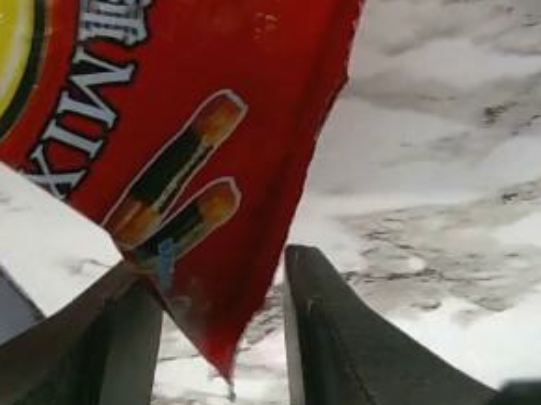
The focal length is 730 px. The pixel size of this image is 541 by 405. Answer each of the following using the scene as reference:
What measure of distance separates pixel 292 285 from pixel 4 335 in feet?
0.55

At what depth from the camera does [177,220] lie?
0.10m

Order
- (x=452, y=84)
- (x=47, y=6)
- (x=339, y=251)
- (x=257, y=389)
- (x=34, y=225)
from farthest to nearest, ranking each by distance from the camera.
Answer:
1. (x=257, y=389)
2. (x=34, y=225)
3. (x=339, y=251)
4. (x=452, y=84)
5. (x=47, y=6)

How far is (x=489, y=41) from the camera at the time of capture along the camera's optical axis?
128 millimetres

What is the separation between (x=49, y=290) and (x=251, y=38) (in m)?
0.15

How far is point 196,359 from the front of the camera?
228 mm

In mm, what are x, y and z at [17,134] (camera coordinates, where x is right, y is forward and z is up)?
(-31, 87, 8)

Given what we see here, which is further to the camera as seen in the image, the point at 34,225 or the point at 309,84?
the point at 34,225

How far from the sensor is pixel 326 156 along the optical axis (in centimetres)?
15.6

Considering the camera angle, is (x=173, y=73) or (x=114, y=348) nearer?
(x=173, y=73)

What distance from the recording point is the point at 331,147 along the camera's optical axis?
0.15m

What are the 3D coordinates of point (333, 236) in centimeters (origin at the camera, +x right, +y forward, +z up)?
(1.5, 17.4, -0.8)

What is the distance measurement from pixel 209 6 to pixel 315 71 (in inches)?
0.75

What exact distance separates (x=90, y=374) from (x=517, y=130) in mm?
91

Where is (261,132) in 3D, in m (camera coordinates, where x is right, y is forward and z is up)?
(-0.001, 0.099, 0.010)

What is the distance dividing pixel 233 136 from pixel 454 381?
0.135ft

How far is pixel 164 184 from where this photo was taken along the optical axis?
3.78 inches

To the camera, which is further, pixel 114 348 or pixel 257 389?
pixel 257 389

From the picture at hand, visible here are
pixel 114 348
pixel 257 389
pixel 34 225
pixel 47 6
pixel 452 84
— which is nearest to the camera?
pixel 47 6

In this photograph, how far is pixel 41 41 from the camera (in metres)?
0.08

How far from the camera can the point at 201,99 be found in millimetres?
92

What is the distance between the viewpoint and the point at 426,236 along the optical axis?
166mm

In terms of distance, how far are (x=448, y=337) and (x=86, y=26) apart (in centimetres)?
13.7
